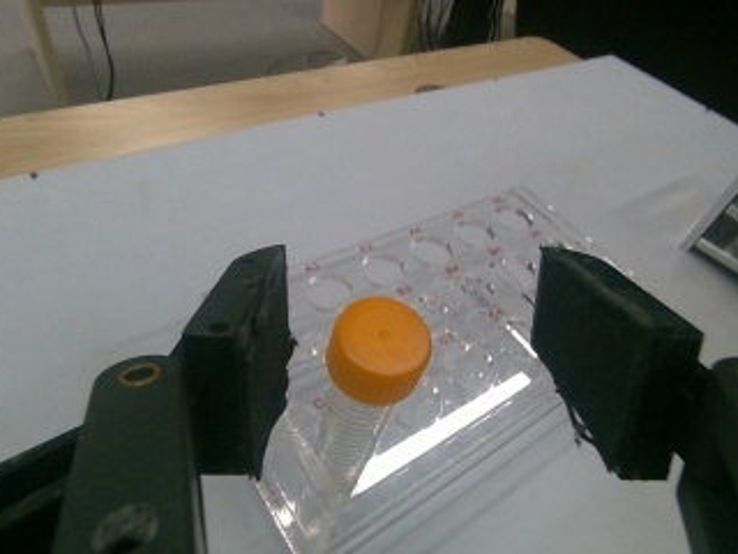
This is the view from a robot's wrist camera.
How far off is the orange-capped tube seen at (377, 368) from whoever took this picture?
~9.8 cm
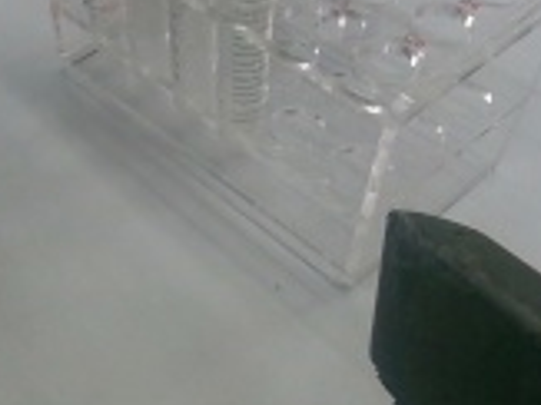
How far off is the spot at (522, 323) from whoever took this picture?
~8.1 cm
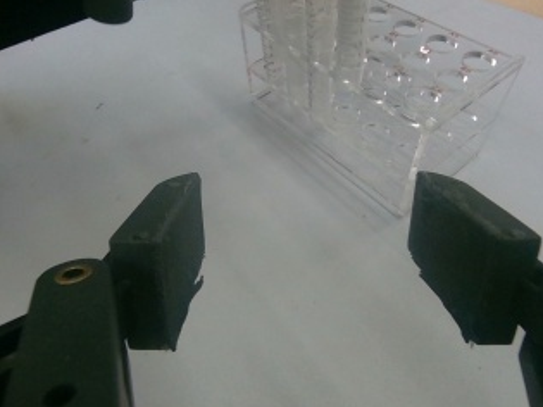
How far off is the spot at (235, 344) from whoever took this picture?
~18.9 cm
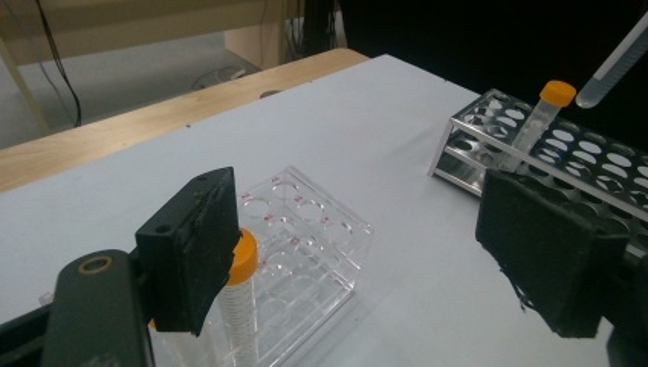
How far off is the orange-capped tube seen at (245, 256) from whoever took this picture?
~12.3 cm
